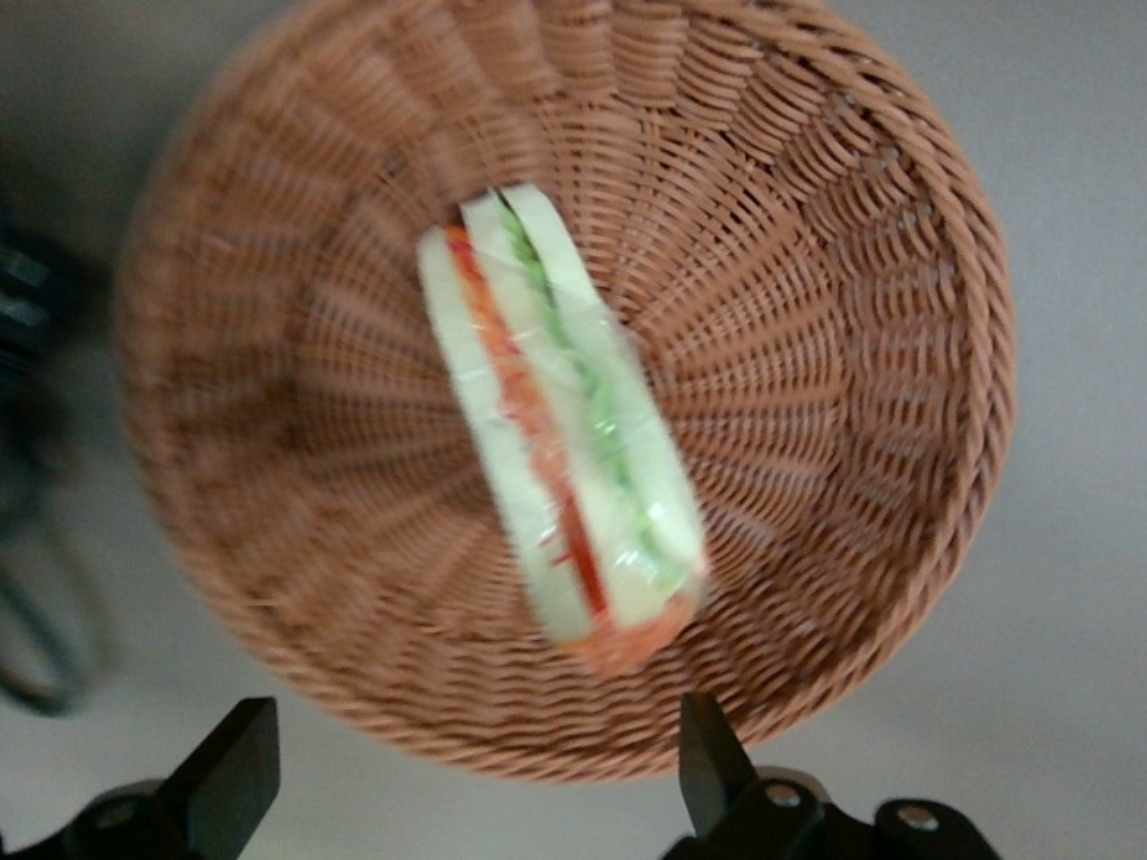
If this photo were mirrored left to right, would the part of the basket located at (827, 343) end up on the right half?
no
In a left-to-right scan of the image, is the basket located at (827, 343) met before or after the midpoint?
after
